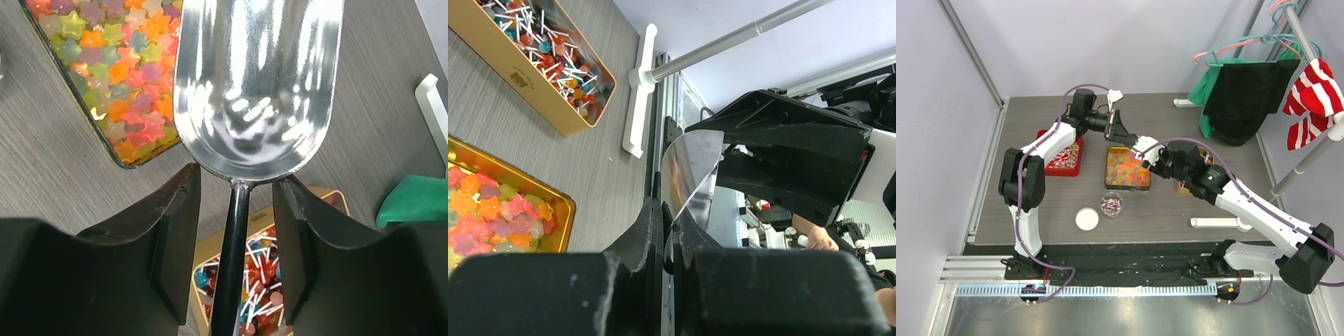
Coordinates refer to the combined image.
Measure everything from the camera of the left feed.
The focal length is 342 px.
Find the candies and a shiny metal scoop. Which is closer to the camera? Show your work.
Candies: at (111, 56), depth ≈ 31.0 cm
Shiny metal scoop: at (258, 56), depth ≈ 13.0 cm
Comparison: 13.0 < 31.0
Closer: shiny metal scoop
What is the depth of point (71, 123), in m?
0.302
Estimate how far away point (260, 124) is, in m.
0.131
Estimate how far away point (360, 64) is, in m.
0.475
